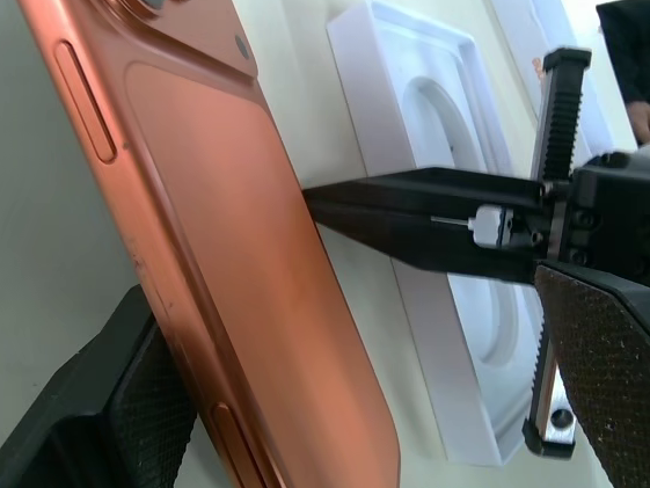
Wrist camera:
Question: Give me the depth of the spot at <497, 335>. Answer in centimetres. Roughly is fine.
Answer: The depth is 21 centimetres.

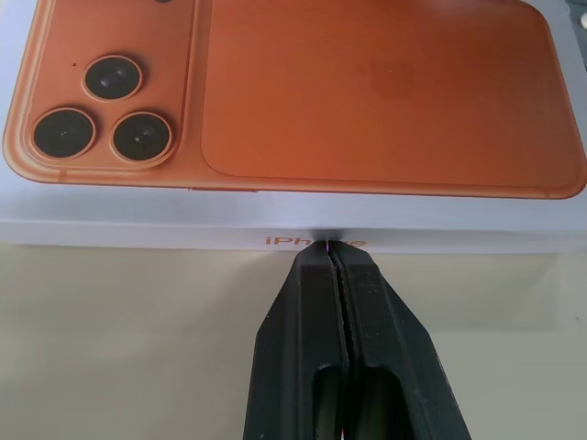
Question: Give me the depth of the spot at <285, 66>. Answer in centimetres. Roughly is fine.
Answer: The depth is 9 centimetres.

